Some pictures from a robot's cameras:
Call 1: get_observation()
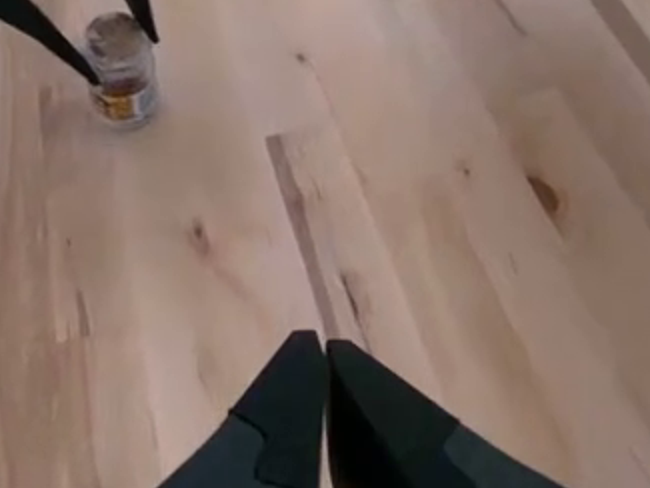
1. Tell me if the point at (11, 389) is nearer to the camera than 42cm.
Yes
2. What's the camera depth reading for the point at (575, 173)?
Maybe 37.1cm.
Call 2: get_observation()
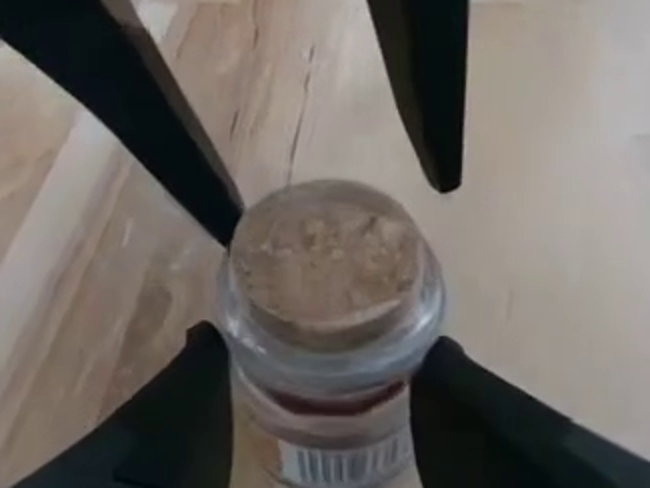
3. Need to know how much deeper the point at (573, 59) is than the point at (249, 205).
It's 4.1cm deeper.
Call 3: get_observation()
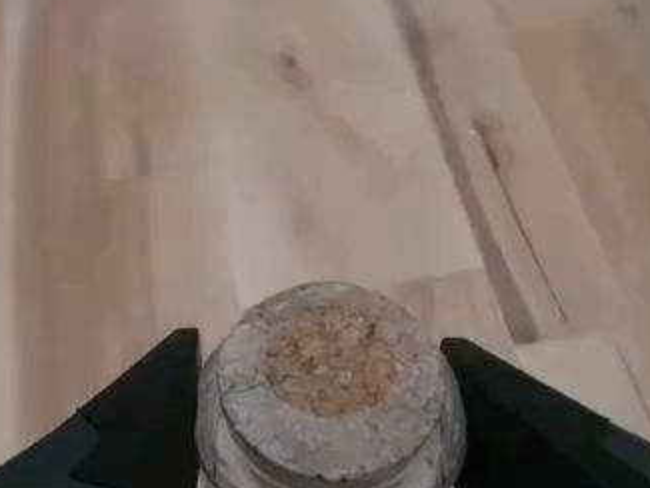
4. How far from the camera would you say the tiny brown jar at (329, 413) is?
Roughly 8.3cm.
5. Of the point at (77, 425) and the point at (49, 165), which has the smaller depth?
The point at (77, 425) is nearer the lens.
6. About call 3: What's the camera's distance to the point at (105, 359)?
22.1cm or so.
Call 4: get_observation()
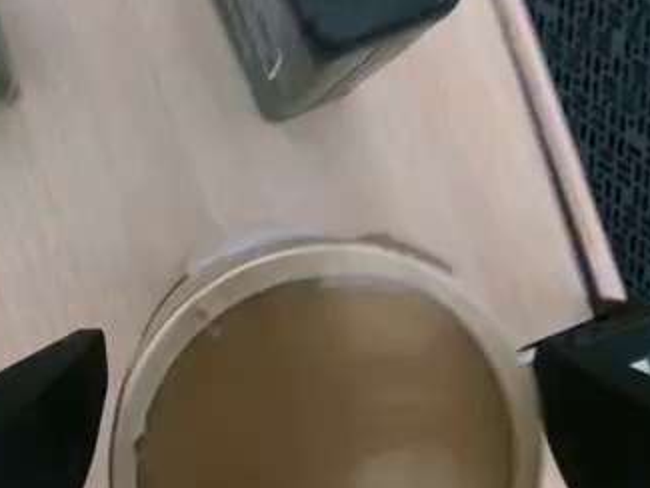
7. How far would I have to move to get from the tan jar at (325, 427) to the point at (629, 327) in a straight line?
Just about 12.6cm.
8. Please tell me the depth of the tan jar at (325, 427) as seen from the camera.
Looks like 8.8cm.
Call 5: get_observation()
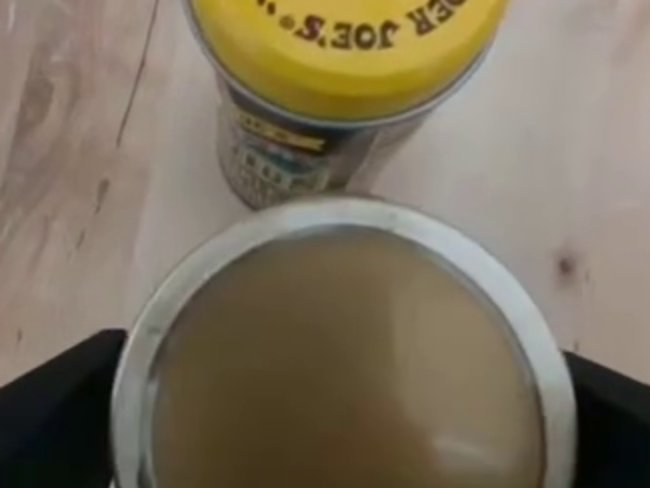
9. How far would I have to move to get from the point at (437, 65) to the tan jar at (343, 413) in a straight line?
I get 4.9cm.
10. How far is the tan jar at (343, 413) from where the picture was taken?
Around 7.7cm.
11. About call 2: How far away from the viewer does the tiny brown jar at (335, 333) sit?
Somewhere near 9.3cm.
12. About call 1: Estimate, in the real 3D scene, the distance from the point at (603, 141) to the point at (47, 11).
About 38.3cm.
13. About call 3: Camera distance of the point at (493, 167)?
The camera is 26.2cm from the point at (493, 167).
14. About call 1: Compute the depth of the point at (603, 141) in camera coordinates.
About 38.2cm from the camera.
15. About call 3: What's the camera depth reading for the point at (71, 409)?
Roughly 21.3cm.
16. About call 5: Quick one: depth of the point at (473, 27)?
Around 9.2cm.
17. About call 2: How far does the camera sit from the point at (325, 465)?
It's roughly 11.9cm from the lens.
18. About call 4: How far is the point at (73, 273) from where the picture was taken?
Its depth is about 18.1cm.
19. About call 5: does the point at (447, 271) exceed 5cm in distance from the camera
Yes
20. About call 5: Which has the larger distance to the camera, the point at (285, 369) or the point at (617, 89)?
Probably the point at (617, 89).
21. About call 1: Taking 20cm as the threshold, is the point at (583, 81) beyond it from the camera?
Yes
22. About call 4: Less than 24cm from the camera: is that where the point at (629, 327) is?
Yes
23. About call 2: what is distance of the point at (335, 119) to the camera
About 21.5cm from the camera.
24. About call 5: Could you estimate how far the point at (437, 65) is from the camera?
Somewhere near 9.1cm.
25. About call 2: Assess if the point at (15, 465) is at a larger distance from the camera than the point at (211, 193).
Yes
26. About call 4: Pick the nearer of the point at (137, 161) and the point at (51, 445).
The point at (51, 445), I think.
